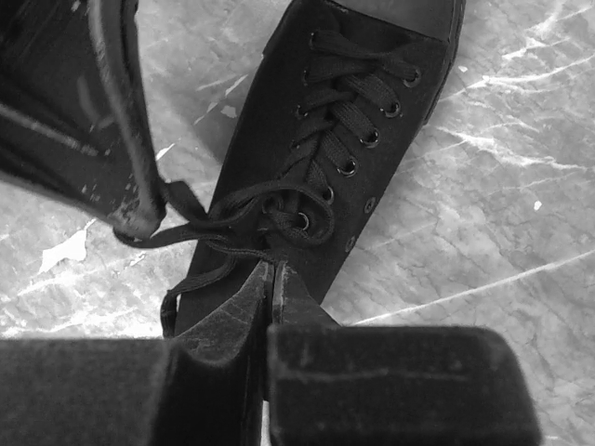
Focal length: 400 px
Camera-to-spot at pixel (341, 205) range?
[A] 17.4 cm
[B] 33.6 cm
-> [A] 17.4 cm
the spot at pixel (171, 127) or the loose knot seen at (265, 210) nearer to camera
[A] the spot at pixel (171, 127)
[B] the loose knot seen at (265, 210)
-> [B] the loose knot seen at (265, 210)
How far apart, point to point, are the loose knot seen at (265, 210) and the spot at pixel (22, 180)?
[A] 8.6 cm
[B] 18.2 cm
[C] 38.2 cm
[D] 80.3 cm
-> [A] 8.6 cm
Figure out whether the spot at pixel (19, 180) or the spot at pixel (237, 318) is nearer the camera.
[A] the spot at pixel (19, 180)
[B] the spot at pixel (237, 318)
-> [B] the spot at pixel (237, 318)
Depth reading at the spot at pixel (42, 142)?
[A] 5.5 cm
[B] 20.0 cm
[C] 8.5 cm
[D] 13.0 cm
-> [D] 13.0 cm
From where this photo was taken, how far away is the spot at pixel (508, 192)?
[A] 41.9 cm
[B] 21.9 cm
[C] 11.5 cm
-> [B] 21.9 cm
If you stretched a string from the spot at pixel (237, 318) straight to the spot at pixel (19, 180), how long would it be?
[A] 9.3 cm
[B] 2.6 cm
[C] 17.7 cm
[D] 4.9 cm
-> [A] 9.3 cm
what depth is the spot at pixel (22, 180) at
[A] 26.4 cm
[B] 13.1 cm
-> [B] 13.1 cm
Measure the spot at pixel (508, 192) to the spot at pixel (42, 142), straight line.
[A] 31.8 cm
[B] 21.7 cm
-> [B] 21.7 cm
